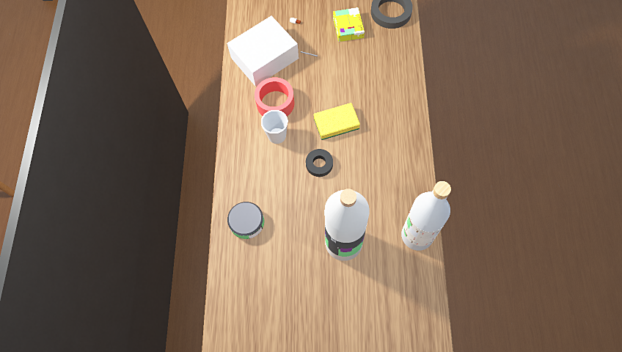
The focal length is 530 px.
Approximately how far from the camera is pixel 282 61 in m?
1.42

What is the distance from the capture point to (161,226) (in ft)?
6.73

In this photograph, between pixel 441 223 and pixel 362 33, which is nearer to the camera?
pixel 441 223

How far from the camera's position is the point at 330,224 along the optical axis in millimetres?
1035

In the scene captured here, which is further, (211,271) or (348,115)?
(348,115)

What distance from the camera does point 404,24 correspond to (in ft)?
4.91

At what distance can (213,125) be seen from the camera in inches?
97.11

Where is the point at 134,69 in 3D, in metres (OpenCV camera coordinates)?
(-0.594, -0.359, 1.791)

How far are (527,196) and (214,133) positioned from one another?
1.42m

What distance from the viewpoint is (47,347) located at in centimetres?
120.6

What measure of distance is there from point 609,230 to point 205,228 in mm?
1697

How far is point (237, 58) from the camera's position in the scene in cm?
141.6

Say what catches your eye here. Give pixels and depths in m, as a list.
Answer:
- box [263,50]: 1.398 m
- bottle [345,224]: 1.016 m

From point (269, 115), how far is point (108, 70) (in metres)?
0.58

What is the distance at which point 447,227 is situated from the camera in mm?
2243

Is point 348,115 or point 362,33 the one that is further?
point 362,33

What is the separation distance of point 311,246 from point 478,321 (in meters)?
1.14

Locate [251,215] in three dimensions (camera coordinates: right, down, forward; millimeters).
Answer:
(-139, 94, 1256)
